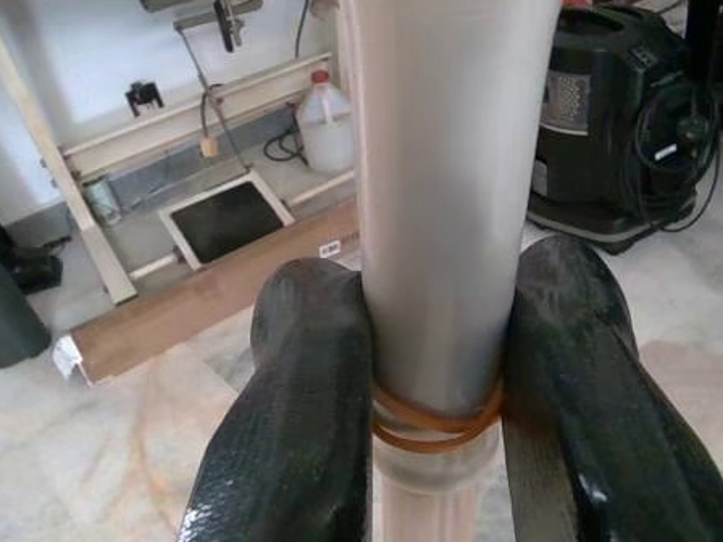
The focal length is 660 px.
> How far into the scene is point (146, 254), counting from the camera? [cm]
151.6 centimetres.
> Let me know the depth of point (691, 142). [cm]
113.1 centimetres.
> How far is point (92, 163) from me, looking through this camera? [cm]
149.4 centimetres.
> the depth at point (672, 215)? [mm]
1210 millimetres.
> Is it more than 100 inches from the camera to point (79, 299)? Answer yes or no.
No.
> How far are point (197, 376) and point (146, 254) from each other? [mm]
432 millimetres.
